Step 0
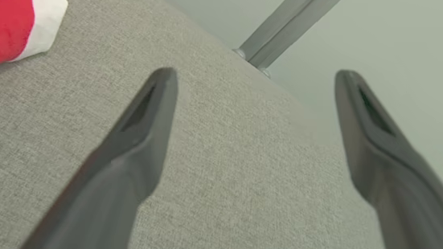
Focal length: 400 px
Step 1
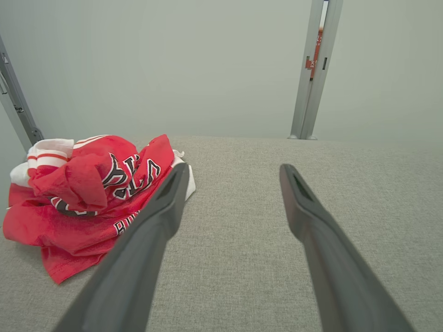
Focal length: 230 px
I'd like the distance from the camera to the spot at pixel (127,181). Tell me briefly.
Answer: About 10.1 inches.
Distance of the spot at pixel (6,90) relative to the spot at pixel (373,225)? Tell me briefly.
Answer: Somewhere around 34.0 inches.
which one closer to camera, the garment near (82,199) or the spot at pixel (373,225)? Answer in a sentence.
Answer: It looks like the garment near (82,199) is nearer.
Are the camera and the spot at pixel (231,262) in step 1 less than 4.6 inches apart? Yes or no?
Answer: No.
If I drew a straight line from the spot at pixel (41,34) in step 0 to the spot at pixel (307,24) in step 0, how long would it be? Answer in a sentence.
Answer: They're about 23.0 inches apart.
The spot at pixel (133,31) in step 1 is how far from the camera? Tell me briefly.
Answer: Around 25.2 inches.
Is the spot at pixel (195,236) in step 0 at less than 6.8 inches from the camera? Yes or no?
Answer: No.
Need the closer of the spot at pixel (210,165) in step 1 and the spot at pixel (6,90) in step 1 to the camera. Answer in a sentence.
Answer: The closer one is the spot at pixel (210,165) in step 1.
